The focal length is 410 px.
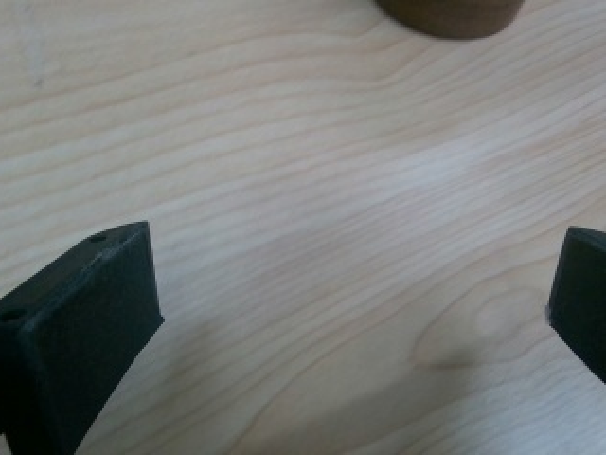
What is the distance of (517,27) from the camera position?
0.571ft

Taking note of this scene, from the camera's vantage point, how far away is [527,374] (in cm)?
11.1

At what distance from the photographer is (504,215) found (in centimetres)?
13.3

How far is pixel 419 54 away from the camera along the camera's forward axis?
0.163 m

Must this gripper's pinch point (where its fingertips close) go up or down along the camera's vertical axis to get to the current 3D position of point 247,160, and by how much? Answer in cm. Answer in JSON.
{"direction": "up", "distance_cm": 3.0}

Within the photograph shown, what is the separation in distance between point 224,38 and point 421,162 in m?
0.091

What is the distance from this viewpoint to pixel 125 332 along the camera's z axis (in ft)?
0.256

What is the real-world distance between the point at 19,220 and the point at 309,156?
9.0 centimetres

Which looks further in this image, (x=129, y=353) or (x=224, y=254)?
(x=224, y=254)

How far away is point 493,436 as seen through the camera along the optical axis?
0.104 m

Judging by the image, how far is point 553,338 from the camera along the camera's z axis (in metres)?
0.116

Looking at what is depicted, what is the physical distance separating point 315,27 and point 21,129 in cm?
11.4

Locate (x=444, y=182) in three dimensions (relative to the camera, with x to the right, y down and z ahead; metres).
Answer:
(0.048, -0.015, 0.137)

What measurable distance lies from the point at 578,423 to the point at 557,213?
0.065 meters

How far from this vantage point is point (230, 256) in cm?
12.2

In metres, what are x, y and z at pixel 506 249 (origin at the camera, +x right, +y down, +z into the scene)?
(0.064, 0.007, 0.128)

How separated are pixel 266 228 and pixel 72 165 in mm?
66

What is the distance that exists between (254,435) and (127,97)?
11.8 centimetres

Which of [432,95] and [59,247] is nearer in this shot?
[59,247]

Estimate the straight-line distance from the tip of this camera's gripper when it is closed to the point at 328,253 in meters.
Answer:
0.012

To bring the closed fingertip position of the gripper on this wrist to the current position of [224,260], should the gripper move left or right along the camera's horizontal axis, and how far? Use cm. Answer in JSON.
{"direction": "left", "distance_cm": 3.6}

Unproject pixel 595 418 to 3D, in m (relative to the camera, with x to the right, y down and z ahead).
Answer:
(0.077, 0.050, 0.106)

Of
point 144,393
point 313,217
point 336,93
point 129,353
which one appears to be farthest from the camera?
point 336,93

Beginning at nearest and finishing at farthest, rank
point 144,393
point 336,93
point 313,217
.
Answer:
point 144,393 → point 313,217 → point 336,93

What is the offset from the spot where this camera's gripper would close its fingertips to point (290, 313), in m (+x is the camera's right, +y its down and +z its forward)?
(-0.016, 0.017, 0.003)

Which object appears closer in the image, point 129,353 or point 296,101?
point 129,353

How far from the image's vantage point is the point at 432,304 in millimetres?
119
